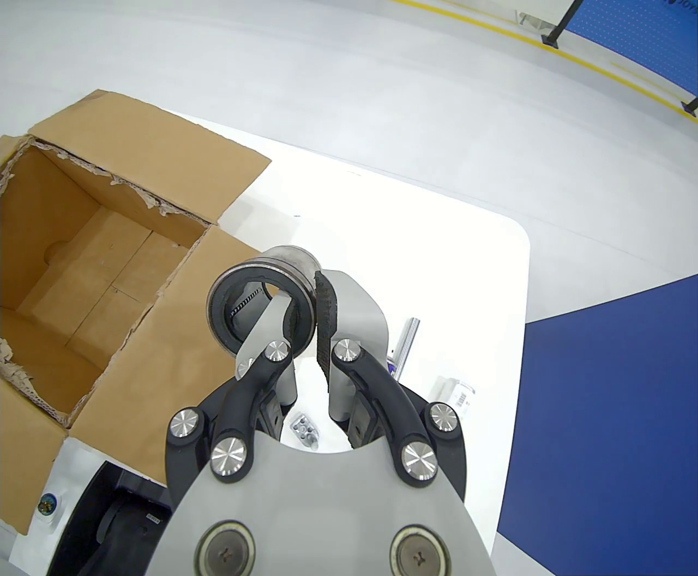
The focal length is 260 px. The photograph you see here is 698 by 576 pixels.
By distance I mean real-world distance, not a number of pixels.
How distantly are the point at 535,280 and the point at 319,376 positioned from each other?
4.075 ft

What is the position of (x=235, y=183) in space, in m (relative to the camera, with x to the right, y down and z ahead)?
(-0.111, -0.111, 0.299)

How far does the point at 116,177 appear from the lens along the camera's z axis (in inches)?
11.60

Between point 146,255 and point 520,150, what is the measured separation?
1.856 metres

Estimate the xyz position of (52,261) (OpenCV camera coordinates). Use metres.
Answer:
(-0.454, -0.033, 0.411)

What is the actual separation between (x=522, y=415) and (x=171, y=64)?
2.413 metres

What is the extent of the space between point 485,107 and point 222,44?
1.690m

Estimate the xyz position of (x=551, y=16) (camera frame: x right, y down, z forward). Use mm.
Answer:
(1696, -2033, 1718)

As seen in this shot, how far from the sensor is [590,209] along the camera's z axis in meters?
1.327

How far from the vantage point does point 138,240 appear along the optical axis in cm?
43.4

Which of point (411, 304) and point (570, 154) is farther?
point (570, 154)

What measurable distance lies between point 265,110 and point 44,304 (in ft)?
4.639

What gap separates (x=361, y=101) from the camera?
4.859ft

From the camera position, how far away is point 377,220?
0.479 m

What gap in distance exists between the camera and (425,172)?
133.7 centimetres

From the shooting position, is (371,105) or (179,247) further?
(371,105)

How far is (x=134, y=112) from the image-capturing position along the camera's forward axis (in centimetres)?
33.2

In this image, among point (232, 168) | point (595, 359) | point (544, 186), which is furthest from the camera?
point (544, 186)

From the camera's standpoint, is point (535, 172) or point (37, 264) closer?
point (37, 264)

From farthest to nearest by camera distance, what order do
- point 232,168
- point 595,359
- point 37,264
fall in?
point 595,359
point 37,264
point 232,168

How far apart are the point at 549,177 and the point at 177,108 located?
2092 mm

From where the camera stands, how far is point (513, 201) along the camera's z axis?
130.9 centimetres

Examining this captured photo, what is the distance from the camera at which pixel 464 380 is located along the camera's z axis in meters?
0.399
